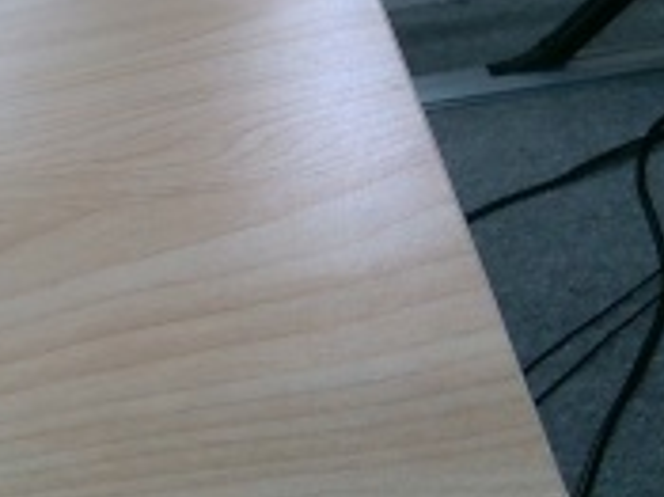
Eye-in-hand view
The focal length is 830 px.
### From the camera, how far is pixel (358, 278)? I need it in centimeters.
Estimated at 18.3 centimeters.

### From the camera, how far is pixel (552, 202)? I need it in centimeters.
Estimated at 119.1 centimeters.

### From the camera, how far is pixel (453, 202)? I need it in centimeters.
Estimated at 19.8 centimeters.

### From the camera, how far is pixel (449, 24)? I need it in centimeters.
Estimated at 155.0 centimeters.

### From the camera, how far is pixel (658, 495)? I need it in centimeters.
Estimated at 86.8 centimeters.

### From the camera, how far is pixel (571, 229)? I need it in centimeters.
Estimated at 115.1 centimeters.

